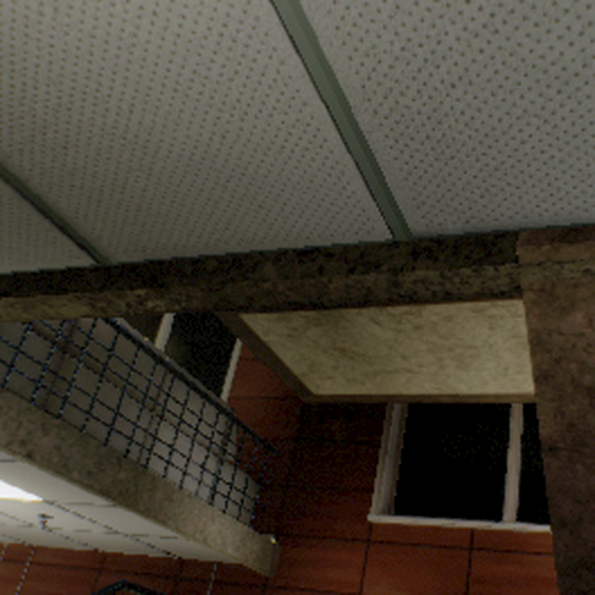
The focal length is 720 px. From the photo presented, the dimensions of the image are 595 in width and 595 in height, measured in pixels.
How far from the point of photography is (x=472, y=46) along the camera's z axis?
1368 mm

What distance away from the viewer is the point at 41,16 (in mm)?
1567

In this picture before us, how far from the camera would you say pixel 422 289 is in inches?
77.5

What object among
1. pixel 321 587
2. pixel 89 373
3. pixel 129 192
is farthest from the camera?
pixel 321 587

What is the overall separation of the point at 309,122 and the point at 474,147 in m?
0.37

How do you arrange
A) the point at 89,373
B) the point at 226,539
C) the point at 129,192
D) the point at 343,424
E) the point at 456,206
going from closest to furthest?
1. the point at 456,206
2. the point at 129,192
3. the point at 89,373
4. the point at 226,539
5. the point at 343,424

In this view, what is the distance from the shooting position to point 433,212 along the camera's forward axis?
1814 millimetres

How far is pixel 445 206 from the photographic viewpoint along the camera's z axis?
1.78 m

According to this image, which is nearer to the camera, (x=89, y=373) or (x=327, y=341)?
(x=89, y=373)

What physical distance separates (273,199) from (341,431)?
19.2 feet

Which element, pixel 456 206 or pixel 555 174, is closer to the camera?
pixel 555 174

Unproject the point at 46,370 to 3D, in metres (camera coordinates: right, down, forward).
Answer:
(-1.63, 0.51, 5.01)

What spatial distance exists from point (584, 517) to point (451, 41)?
1466 millimetres

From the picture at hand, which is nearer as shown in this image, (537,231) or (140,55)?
(140,55)

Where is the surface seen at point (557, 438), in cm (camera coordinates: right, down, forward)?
(76, 41, 199)

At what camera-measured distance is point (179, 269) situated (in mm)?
2285

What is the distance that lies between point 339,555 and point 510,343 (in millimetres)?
2670

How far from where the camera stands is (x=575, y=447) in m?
1.98

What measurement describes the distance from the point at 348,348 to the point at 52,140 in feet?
15.9

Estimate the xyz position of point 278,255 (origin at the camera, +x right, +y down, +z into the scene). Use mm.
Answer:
(-42, -114, 2137)

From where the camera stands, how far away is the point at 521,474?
6.60 metres

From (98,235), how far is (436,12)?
1.30 m

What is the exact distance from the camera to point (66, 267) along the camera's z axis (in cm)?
250
